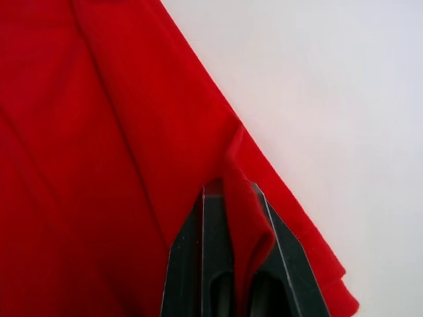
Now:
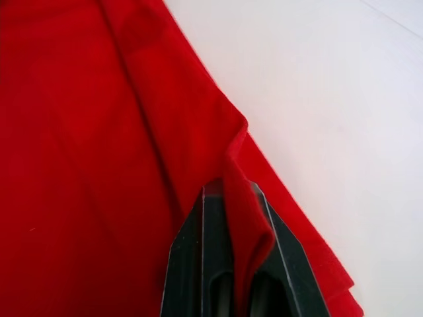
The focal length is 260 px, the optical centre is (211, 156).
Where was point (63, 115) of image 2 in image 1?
out of view
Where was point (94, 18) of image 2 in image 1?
out of view
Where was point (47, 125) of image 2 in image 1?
out of view
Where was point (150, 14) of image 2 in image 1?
out of view
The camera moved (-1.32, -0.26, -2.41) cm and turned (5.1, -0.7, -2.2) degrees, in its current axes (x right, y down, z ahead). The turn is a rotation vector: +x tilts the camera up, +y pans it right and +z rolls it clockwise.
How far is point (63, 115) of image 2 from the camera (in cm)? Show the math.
In image 1: out of view, so can't triangulate
Estimated depth ≈ 12.7 cm
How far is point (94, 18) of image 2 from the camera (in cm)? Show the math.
In image 1: out of view, so can't triangulate
Estimated depth ≈ 17.6 cm
